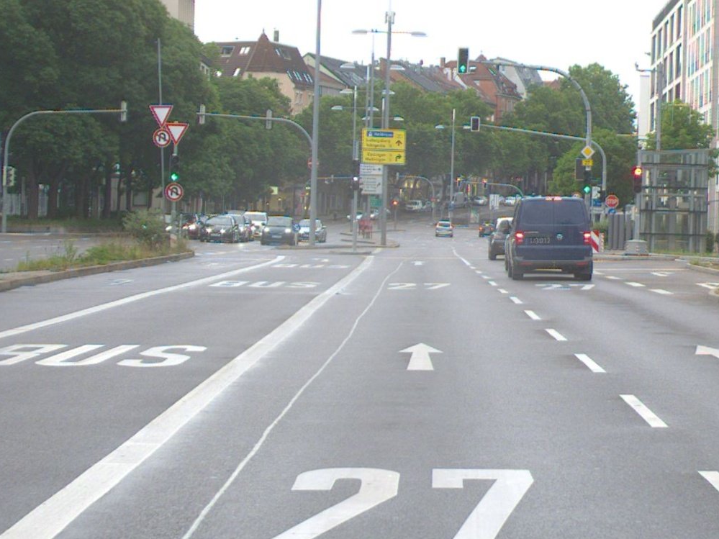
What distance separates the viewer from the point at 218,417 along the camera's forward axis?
17.9 m

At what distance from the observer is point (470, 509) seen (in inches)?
501

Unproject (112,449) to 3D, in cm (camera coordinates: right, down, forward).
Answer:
(-156, 113, 1572)

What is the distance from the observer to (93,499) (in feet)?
42.7

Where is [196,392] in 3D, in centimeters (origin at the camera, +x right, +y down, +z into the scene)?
(-135, 101, 2053)

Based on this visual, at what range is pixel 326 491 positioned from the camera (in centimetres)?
1368

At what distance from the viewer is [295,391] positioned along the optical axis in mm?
20733

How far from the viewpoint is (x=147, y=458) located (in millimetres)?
15252

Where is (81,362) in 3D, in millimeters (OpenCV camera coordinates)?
(-2737, 913, 24537)

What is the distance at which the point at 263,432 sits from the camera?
1702 centimetres

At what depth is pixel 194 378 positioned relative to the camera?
73.6ft

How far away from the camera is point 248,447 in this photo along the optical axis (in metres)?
16.0
